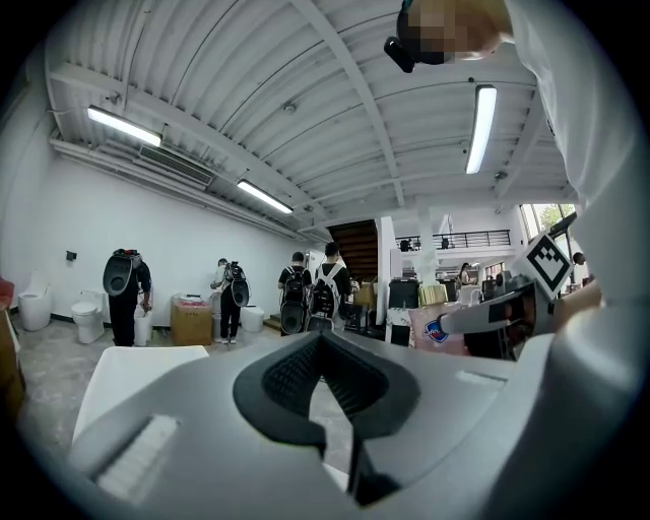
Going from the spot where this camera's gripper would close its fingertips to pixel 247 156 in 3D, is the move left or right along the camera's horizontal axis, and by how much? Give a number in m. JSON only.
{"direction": "left", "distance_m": 1.081}

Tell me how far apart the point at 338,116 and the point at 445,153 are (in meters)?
1.592

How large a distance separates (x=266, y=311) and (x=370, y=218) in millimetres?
3691

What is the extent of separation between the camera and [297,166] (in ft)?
7.356

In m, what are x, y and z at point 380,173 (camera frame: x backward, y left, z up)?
(-2.264, -0.975, 1.380)

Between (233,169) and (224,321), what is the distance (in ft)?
8.628

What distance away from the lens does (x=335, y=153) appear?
1.956 m

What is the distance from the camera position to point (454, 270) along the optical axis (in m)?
8.169

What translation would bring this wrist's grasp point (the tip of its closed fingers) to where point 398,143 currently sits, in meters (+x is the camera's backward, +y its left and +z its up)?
(-1.521, -1.015, 1.549)

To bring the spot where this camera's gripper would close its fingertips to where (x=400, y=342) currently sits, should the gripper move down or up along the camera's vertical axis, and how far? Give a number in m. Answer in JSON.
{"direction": "down", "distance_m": 1.295}

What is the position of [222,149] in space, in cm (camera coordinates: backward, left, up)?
(-154.3, 128.4, 138.7)

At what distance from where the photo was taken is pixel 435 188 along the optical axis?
239.6 centimetres

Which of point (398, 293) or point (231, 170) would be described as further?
point (398, 293)

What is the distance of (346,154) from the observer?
6.448 ft

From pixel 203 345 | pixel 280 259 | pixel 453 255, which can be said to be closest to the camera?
pixel 203 345

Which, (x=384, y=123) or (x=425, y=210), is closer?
(x=384, y=123)

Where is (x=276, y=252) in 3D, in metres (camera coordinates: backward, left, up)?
(-4.460, 1.343, 0.110)

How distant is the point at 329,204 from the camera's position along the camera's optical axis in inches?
138.12

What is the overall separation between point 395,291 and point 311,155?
2.917 m

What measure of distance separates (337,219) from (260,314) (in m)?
2.855

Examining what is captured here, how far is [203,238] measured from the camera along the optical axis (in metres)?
2.722

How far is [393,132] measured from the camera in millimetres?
1478

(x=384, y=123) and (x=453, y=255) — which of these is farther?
(x=453, y=255)

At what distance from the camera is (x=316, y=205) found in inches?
131.62

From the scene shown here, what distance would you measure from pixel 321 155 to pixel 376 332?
3.228 metres

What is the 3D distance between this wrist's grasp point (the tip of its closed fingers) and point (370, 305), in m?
3.154

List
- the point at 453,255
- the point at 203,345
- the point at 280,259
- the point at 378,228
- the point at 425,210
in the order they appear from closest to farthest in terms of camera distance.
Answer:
the point at 203,345 < the point at 425,210 < the point at 378,228 < the point at 280,259 < the point at 453,255
